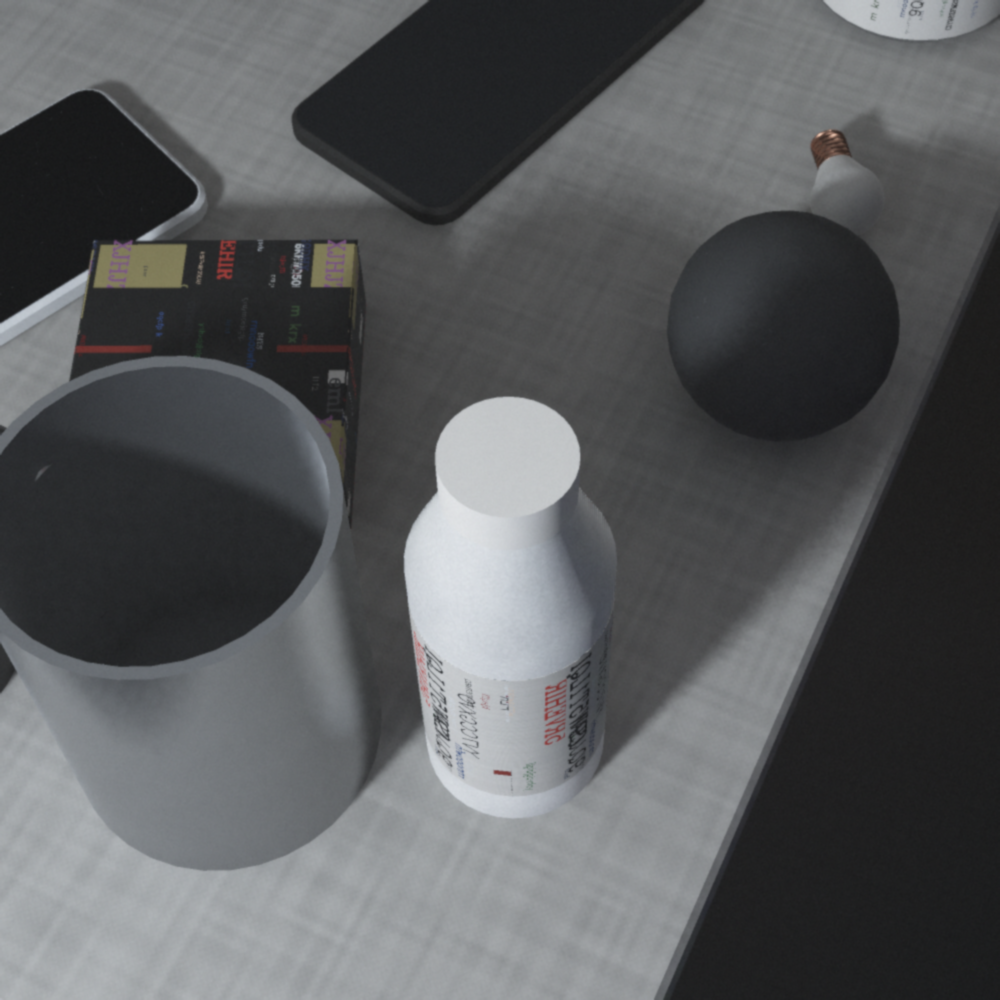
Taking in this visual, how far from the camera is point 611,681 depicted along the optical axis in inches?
19.17

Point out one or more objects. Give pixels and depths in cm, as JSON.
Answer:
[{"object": "bottle", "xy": [511, 611], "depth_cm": 37.9}, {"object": "bulb", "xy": [844, 185], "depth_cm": 55.3}]

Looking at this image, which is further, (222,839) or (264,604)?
(264,604)

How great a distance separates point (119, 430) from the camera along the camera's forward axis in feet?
1.393

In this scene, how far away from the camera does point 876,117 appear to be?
0.599m

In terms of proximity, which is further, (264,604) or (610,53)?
(610,53)

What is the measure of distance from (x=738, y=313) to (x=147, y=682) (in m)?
0.201

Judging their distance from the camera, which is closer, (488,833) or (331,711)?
(331,711)

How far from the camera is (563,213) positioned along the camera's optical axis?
579mm

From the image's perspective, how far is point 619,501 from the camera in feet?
1.701

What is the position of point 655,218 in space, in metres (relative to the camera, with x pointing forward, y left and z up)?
(0.577, -0.051, 0.093)

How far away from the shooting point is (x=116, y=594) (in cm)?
47.5

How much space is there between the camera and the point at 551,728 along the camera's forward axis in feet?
1.387

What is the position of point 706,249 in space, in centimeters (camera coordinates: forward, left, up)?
(49.9, -5.9, 7.1)

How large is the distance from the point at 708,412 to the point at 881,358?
5.1 cm

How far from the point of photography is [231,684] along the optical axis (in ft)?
1.236

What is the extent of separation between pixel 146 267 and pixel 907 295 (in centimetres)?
23.8

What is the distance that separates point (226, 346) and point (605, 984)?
0.209m
